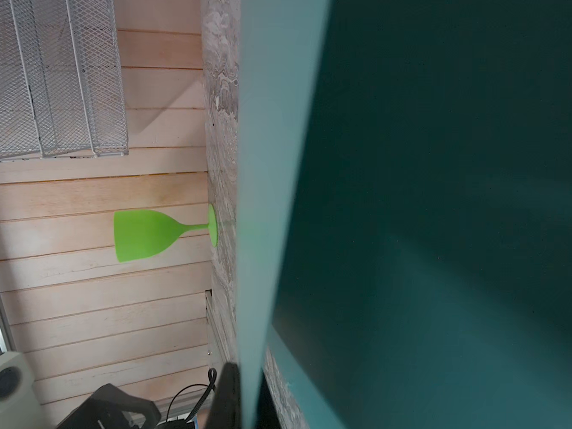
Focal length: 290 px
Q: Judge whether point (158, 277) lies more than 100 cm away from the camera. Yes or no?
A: No.
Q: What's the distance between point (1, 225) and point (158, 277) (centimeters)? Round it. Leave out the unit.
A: 31
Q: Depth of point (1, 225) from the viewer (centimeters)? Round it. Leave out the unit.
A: 45
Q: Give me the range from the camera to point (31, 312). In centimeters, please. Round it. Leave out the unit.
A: 51
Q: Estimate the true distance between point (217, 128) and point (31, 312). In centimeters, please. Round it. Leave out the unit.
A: 54
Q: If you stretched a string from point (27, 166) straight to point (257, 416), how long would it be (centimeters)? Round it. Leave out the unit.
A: 61
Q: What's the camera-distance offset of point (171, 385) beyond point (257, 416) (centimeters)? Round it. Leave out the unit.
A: 65
